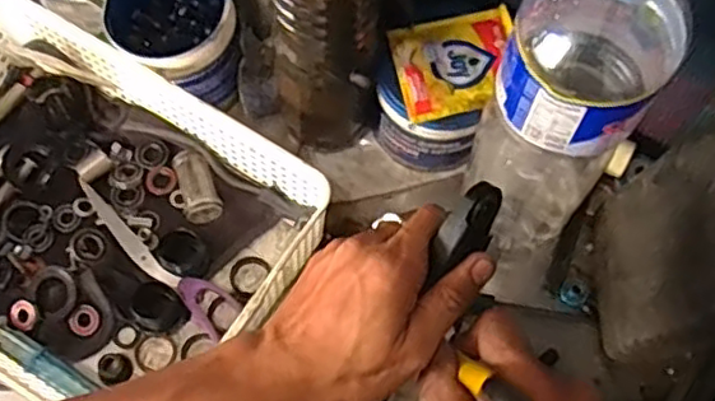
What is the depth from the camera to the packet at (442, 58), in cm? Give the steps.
Edges: (389, 53), (512, 25)
Actual size parallel to the image plane ≈ 9.4 cm
Size in pixels = √((512 - 389)² + (53 - 25)²) = 126 px
Focal length ≈ 740 px
Distance from the camera = focal length × actual size / size in pixels = 740 × 9.4 / 126 = 55.2 cm
